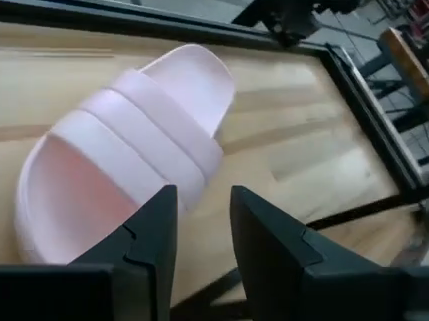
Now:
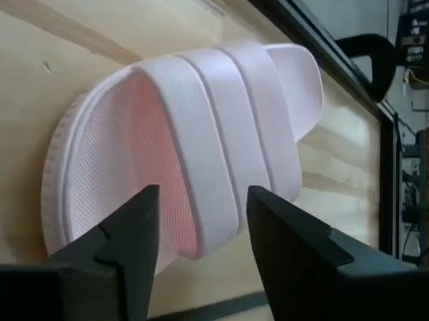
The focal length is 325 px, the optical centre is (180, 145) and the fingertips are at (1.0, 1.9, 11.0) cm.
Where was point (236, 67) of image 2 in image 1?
[121, 95]
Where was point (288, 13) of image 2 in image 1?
[167, 26]
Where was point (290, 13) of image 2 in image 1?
[169, 25]
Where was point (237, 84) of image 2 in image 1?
[127, 107]
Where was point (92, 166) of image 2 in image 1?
[50, 218]
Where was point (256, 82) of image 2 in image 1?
[143, 98]
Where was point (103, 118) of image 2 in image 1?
[41, 181]
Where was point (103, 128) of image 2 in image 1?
[45, 188]
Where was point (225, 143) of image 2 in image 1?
[144, 156]
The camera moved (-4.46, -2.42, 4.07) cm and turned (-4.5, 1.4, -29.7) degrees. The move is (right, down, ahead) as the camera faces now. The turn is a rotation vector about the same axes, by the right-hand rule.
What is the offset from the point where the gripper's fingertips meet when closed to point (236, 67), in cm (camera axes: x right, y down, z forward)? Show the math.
Same point in image 1: (121, 95)
Lens distortion: small
With the camera's turn undone = (121, 95) rotated by (4.5, -1.4, 29.7) degrees = (152, 44)
Disparity in x = 152 - 236 = -84 px
Pixels from centre = 152 - 180 = -28 px
Depth = (focal length * move right - pixels from centre * move ahead) / disparity = (325 * (-4.46) - (-28) * 4.07) / (-84) = (-1449.5 - (-113.96)) / (-84) = -1335.54 / (-84) = 15.9 cm
Right of the camera = (x - centre x) * depth / focal length = (236 - 180) * 15.9 / 325 = 2.7 cm
Down from the camera = (y - centre y) * depth / focal length = (67 - 145) * 15.9 / 325 = -3.8 cm
From the fingertips = (right, down, depth) - fingertips = (2.7, -3.8, 15.9) - (1.0, 1.9, 11.0) = (1.7, -5.7, 4.9) cm
Between the fingers? no
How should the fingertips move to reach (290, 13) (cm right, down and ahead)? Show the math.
Same point in image 1: (169, 25)
Lens distortion: small
With the camera's turn undone = (169, 25) rotated by (4.5, -1.4, 29.7) degrees = (230, 5)
Disparity in x = 230 - 290 = -60 px
Pixels from centre = 230 - 180 = 50 px
Depth = (focal length * move right - pixels from centre * move ahead) / disparity = (325 * (-4.46) - 50 * 4.07) / (-60) = (-1449.5 - 203.5) / (-60) = -1653 / (-60) = 27.6 cm
Right of the camera ~ 9.4 cm
Down from the camera ~ -11.3 cm
From the fingertips = (right, down, depth) - fingertips = (9.4, -11.3, 27.6) - (1.0, 1.9, 11.0) = (8.4, -13.2, 16.6) cm
Between the fingers? no
